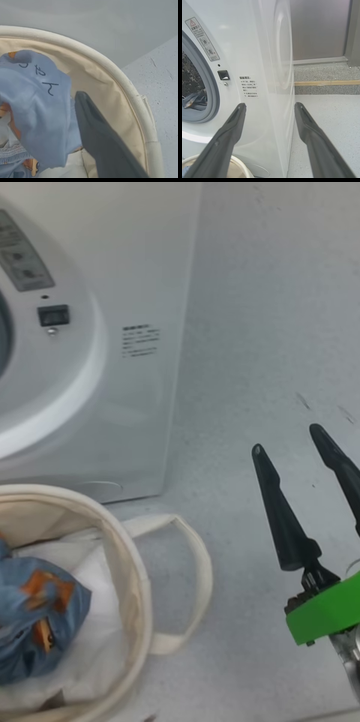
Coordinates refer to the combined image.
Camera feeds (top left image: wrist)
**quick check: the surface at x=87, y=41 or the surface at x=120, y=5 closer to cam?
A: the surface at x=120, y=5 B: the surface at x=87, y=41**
A

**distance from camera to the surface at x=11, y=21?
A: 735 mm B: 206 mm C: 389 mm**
B

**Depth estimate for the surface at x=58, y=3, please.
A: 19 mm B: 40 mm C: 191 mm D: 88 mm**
C

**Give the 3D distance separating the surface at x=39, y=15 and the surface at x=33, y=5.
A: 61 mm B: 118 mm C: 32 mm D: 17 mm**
D

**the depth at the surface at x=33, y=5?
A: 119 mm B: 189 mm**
B

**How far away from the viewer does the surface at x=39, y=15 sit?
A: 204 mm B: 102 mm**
A

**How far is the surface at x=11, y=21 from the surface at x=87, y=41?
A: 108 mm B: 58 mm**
A

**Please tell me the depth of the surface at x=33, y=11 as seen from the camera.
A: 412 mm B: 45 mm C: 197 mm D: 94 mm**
C

